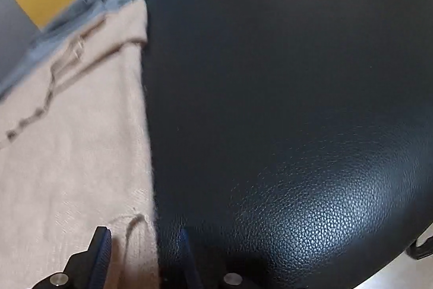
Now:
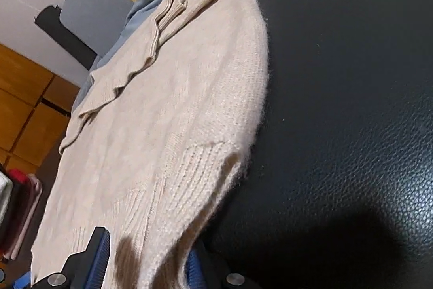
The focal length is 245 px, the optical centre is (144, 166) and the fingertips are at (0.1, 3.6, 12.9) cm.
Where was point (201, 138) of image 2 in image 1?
[82, 206]
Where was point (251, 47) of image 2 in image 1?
[127, 123]
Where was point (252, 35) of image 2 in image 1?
[129, 110]
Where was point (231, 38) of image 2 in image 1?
[111, 108]
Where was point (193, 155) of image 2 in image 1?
[77, 221]
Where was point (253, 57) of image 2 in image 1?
[128, 135]
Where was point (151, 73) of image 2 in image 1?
[40, 126]
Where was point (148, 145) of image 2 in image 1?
[36, 200]
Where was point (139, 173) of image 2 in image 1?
[31, 226]
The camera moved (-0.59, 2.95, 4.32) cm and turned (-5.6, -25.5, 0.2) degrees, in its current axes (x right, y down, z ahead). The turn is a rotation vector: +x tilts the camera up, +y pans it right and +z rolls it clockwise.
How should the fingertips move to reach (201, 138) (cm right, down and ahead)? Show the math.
In image 1: (82, 206)
Lens distortion: too large to triangulate
Depth by eye ≈ 11.8 cm
Right of the camera = (x - centre x) * depth / focal length = (201 - 144) * 11.8 / 245 = 2.7 cm
Down from the camera = (y - centre y) * depth / focal length = (138 - 166) * 11.8 / 245 = -1.3 cm
Offset = (right, down, depth) - fingertips = (2.7, -1.3, 11.8) - (0.1, 3.6, 12.9) = (2.6, -4.9, -1.1) cm
Between the fingers? no
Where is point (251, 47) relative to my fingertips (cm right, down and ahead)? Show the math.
In image 1: (127, 123)
Lens distortion: too large to triangulate
Depth by eye ≈ 13.2 cm
Right of the camera ≈ 6.8 cm
Down from the camera ≈ -7.6 cm
Offset = (right, down, depth) - fingertips = (6.8, -7.6, 13.2) - (0.1, 3.6, 12.9) = (6.7, -11.2, 0.3) cm
Between the fingers? no
